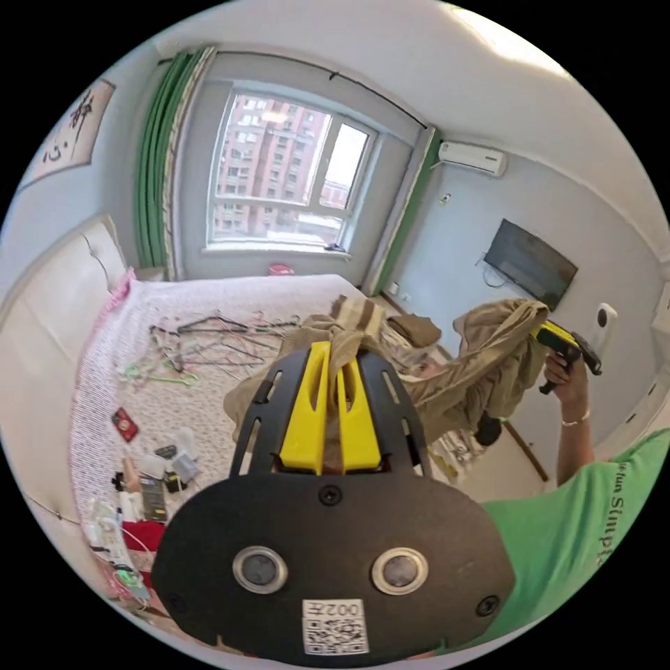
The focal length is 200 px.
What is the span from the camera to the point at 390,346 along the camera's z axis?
1.074m

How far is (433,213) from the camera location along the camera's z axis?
2210 millimetres

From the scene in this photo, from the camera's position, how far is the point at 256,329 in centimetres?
109.0

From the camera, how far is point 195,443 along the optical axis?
56.2cm

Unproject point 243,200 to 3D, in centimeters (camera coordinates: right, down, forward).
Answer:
(-102.5, -151.5, 166.6)

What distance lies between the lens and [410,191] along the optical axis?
2.078 meters

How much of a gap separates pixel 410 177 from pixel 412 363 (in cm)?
251.2

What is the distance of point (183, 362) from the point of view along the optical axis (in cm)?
77.9

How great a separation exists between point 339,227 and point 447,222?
1.493 m

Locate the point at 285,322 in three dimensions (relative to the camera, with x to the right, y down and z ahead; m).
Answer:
(-0.331, -0.116, 1.206)

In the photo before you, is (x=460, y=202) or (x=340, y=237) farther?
(x=340, y=237)

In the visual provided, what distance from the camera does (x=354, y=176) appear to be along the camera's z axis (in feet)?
6.664

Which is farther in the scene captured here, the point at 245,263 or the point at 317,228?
the point at 317,228

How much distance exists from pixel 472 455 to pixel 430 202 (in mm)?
2958

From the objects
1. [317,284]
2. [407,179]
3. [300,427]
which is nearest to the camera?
[300,427]

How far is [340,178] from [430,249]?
153.5cm

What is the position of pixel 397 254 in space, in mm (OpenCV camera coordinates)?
(918, -1337, 2807)

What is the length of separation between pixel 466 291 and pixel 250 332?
2.441m

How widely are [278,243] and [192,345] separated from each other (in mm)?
1864

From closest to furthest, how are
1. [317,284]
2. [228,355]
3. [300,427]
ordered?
[300,427] → [228,355] → [317,284]

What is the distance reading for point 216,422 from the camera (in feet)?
2.155

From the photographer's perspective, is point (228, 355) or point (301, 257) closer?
point (228, 355)

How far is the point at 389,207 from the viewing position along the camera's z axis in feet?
7.810
